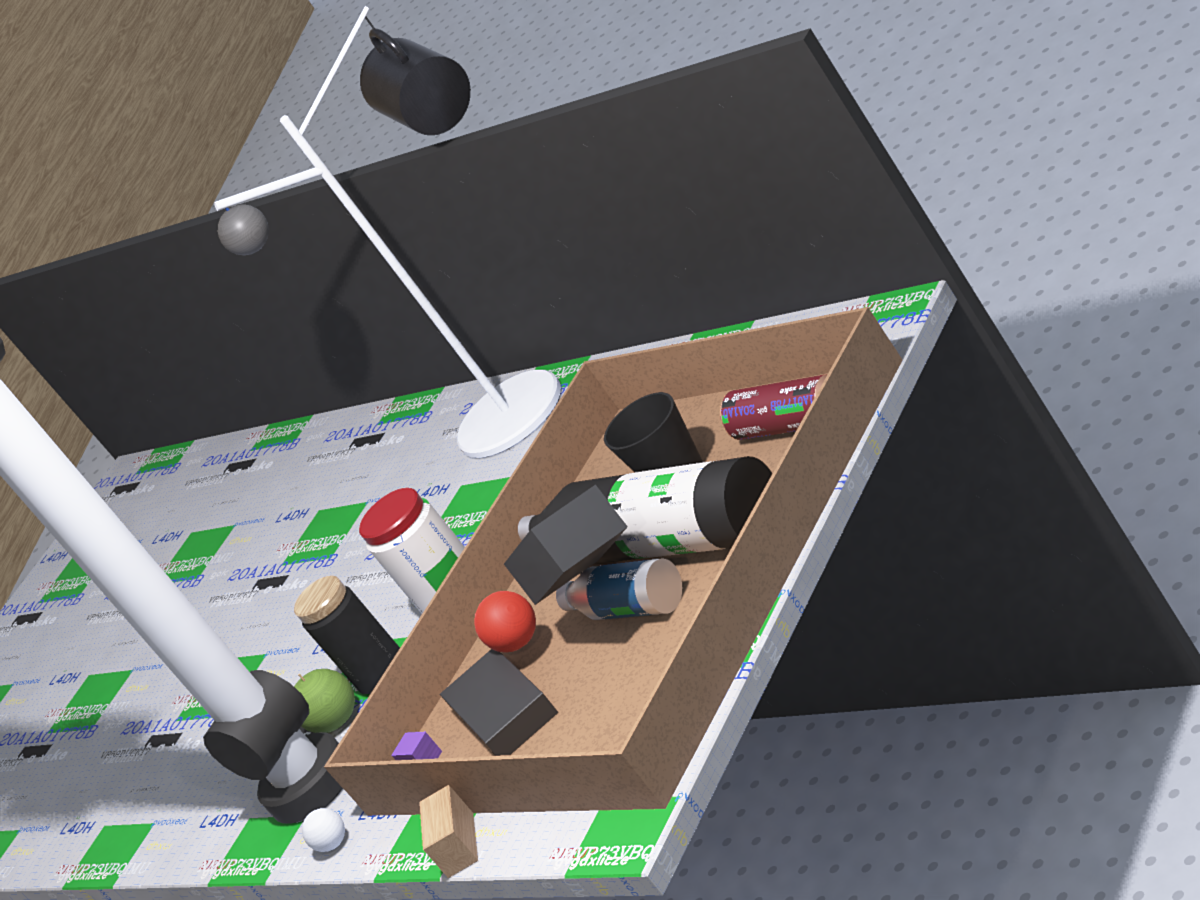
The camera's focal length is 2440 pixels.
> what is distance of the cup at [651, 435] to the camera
8.3 ft
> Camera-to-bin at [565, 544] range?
7.7 ft
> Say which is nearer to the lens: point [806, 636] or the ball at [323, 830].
the ball at [323, 830]
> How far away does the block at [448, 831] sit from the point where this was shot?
7.4 ft
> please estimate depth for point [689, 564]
8.1 ft
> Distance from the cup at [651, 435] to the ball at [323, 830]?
1.7 ft
